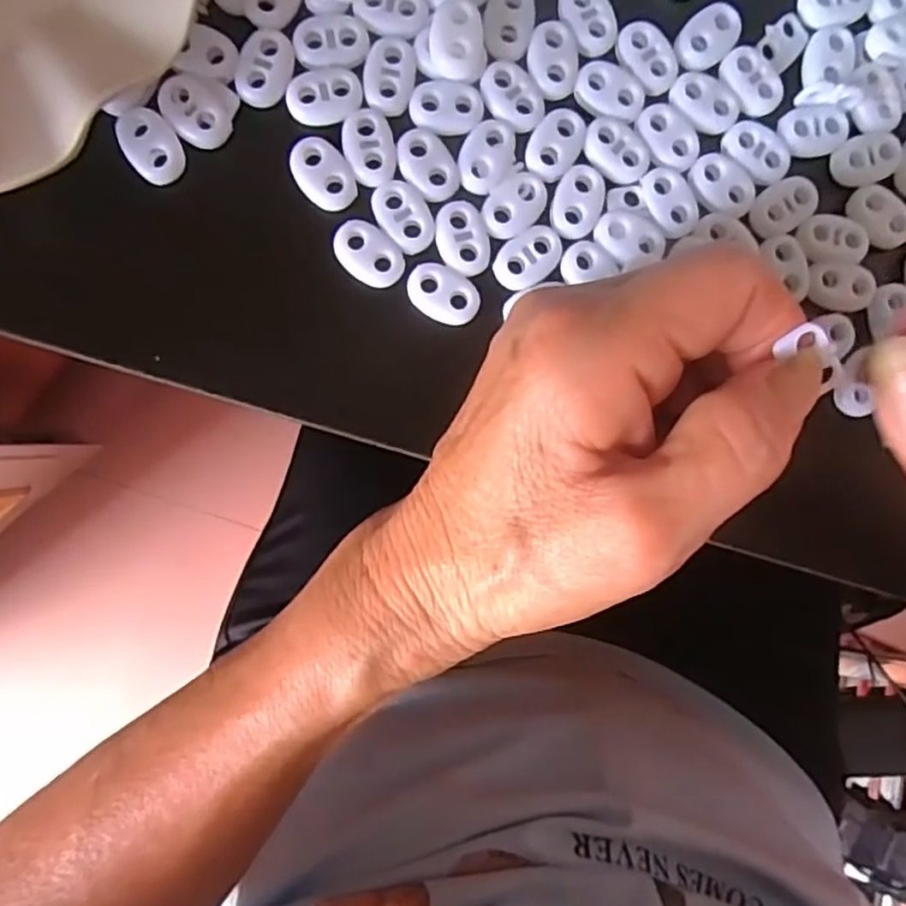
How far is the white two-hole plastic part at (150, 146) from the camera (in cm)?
20.4
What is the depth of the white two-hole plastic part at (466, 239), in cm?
20.8
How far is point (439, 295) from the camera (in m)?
0.207
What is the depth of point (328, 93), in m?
0.203
